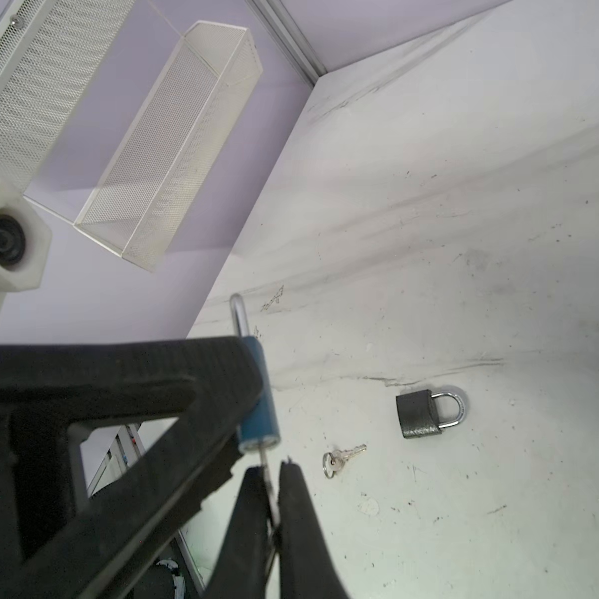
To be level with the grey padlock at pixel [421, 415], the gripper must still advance 13.3 centimeters.
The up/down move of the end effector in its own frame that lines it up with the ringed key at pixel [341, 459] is 18.2 centimeters down.
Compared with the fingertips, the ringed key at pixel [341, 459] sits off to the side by 6.8 centimeters right.
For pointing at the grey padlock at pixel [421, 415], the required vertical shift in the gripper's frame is down.
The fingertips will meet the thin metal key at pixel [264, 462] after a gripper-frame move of 0.0 centimeters left, 0.9 centimeters up and 0.1 centimeters back.
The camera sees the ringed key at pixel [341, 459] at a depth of 30.9 centimeters.
